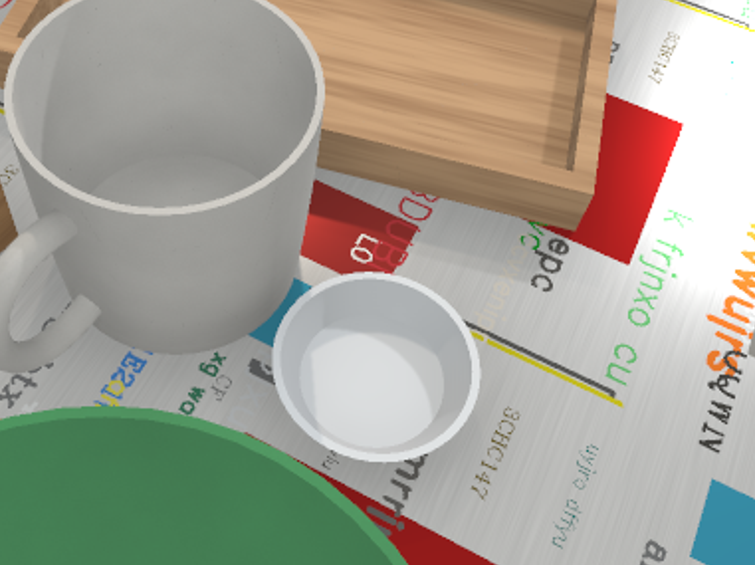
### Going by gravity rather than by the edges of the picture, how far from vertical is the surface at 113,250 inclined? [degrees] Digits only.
1

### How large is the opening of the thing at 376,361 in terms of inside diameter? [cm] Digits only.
6.5

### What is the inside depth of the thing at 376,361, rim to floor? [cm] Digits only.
1.3

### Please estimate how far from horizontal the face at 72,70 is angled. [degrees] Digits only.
89

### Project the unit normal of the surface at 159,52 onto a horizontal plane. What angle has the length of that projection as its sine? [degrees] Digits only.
89

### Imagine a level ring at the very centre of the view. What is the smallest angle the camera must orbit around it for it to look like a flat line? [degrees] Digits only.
59

